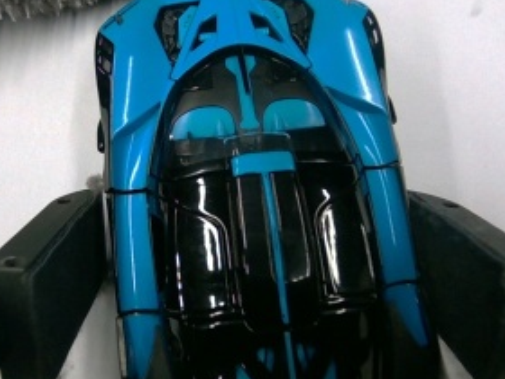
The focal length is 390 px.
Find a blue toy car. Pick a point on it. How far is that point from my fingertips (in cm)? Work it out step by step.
Where the fingertips would meet: at (241, 212), depth ~ 11.2 cm
Blue toy car: at (257, 203), depth ~ 6.8 cm
Forward = object depth - fingertip depth = 6.8 - 11.2 = -4.4 cm
Right of the fingertips ~ -0.1 cm
Down from the fingertips ~ -0.5 cm
Distance = sqrt(forward**2 + right**2 + down**2) = sqrt((-4.4)**2 + (-0.1)**2 + (-0.5)**2) = 4.4 cm
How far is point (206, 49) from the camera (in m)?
0.09
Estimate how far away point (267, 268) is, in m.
0.06
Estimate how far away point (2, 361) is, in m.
0.06
